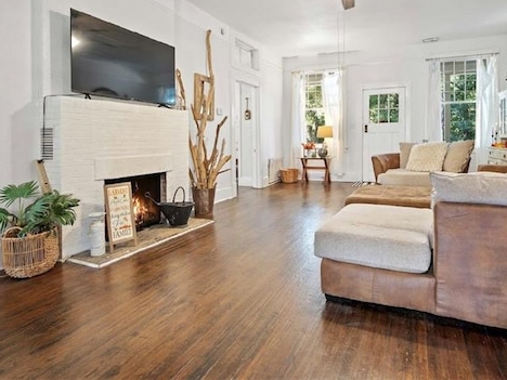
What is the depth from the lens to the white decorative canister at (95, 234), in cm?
282.2
